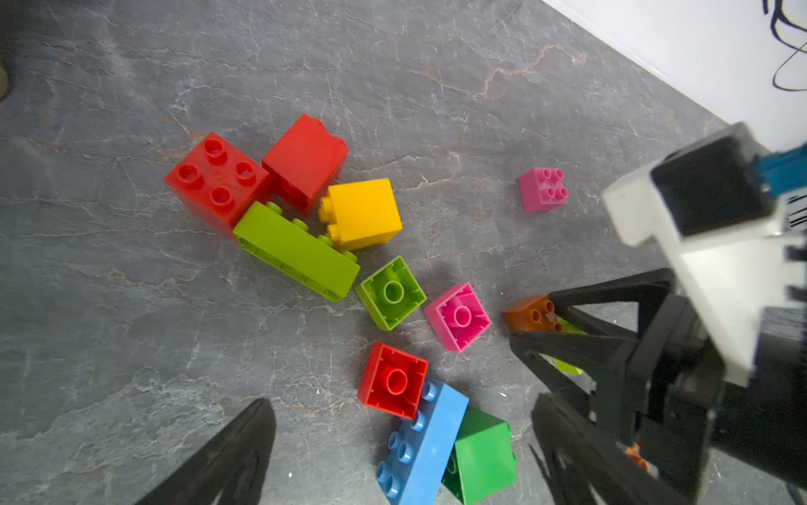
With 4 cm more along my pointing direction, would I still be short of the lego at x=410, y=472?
no
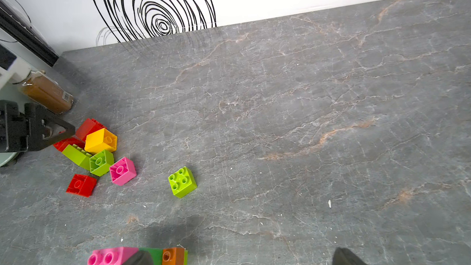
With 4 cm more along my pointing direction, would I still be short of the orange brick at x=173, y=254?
yes
